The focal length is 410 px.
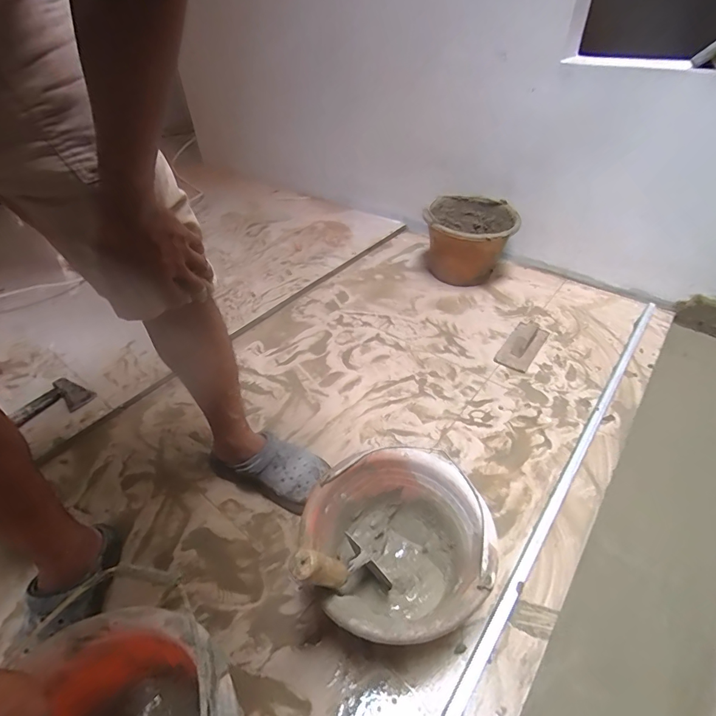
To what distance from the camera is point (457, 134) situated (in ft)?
4.37

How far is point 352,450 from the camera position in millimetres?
840

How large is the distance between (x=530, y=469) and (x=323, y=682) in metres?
0.51

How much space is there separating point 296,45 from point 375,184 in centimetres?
60.0

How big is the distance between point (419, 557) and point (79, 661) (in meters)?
0.46

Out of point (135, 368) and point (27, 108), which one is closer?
point (27, 108)

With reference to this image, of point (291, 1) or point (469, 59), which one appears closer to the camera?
point (469, 59)

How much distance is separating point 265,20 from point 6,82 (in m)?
1.58

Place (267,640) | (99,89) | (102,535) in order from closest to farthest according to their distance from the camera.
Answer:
1. (99,89)
2. (267,640)
3. (102,535)

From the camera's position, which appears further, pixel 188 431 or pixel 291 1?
pixel 291 1

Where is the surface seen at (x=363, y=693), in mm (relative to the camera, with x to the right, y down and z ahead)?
(8, 448, 549)

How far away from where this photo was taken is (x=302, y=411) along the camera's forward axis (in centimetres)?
91.4

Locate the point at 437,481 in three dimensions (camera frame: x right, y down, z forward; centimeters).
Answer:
(12.1, 18.8, 63.0)

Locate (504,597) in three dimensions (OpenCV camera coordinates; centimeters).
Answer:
(21.8, 35.6, 61.2)

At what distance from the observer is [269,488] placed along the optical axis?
2.403 feet

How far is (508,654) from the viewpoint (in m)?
0.58

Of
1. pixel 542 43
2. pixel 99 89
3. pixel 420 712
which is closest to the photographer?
pixel 99 89

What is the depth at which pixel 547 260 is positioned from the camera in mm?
1313

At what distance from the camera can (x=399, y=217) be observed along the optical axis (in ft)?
5.03

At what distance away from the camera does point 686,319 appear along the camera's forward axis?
1161mm

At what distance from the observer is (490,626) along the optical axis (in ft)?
1.94

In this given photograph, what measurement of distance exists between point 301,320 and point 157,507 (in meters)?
0.60

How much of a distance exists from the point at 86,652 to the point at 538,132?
4.662 feet
